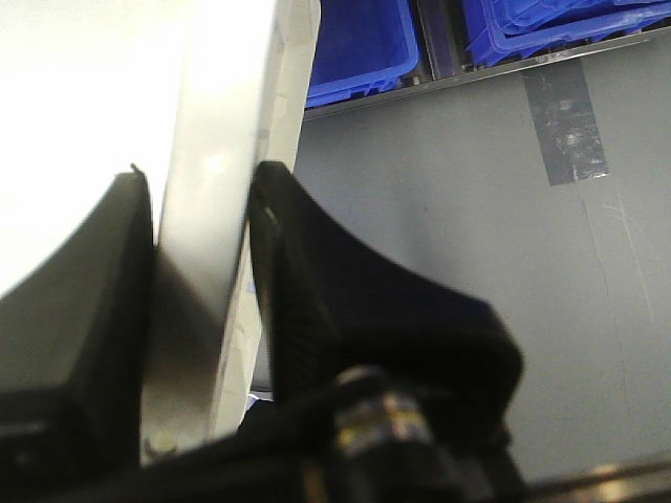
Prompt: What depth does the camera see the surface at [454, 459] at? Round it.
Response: I'd estimate 6 cm.

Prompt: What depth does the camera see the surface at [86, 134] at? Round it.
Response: That's 21 cm.

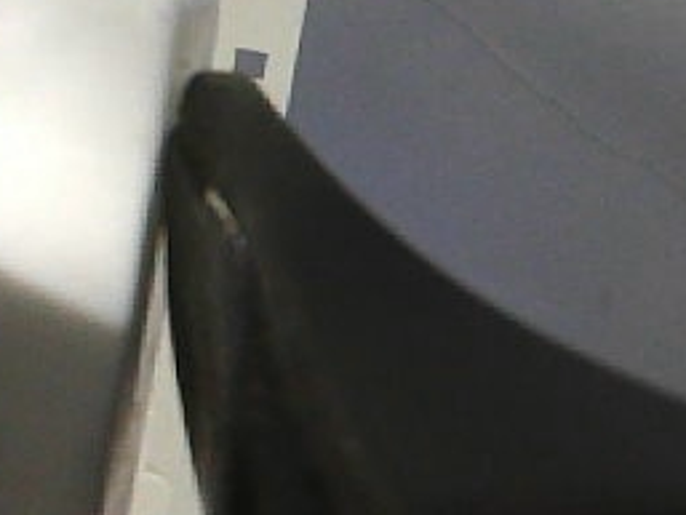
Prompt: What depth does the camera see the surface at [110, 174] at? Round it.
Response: I'd estimate 11 cm.

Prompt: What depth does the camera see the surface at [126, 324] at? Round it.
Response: That's 11 cm.

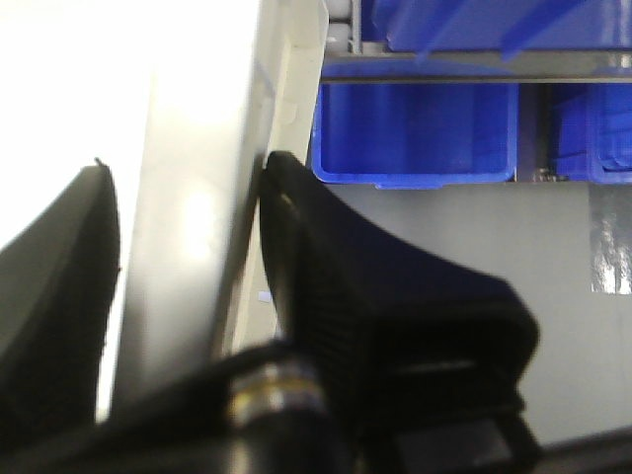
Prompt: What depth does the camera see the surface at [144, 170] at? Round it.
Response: I'd estimate 10 cm.

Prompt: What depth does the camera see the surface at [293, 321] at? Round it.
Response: That's 10 cm.

